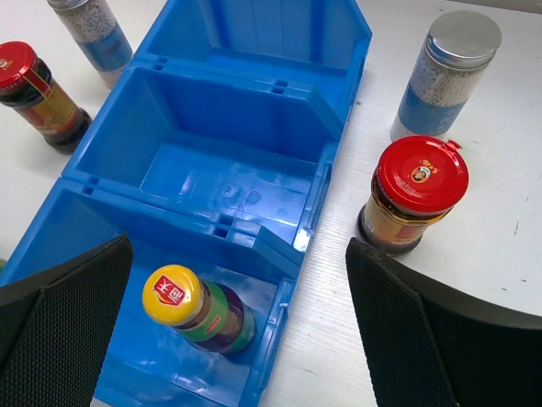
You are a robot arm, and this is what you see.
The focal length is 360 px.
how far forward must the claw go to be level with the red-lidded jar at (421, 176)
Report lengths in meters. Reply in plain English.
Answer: The forward offset of the red-lidded jar at (421, 176) from the gripper's fingertips along the gripper's axis is 0.105 meters.
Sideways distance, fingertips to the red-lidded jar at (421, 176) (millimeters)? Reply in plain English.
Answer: Lining my fingers up with the red-lidded jar at (421, 176) takes a sideways move of 132 millimeters right.
